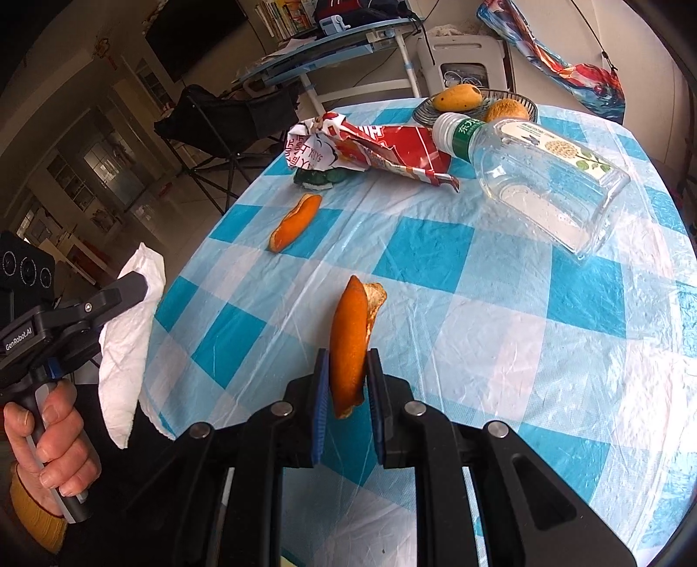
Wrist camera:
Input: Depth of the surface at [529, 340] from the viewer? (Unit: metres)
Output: Looks like 0.111 m.
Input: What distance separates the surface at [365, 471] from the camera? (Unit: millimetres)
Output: It's 105 mm away.
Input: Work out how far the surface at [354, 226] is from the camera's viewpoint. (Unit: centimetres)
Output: Estimated at 20.3 cm.
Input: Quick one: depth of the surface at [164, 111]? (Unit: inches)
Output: Estimated at 71.8 in.
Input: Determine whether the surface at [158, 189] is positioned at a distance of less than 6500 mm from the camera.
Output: Yes.
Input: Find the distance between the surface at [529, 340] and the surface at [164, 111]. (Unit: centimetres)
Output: Approximately 328.3 cm.
